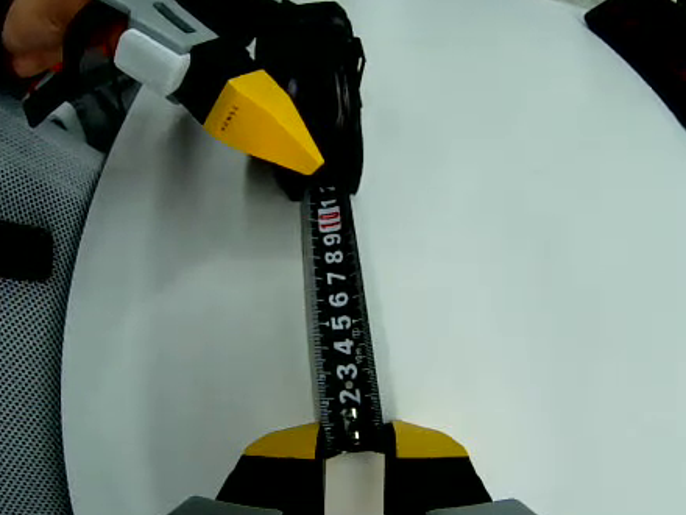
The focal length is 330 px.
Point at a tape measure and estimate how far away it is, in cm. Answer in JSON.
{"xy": [350, 415], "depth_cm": 10.9}
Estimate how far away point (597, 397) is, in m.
0.116
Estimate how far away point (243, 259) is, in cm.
15.6
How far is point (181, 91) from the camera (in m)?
0.107
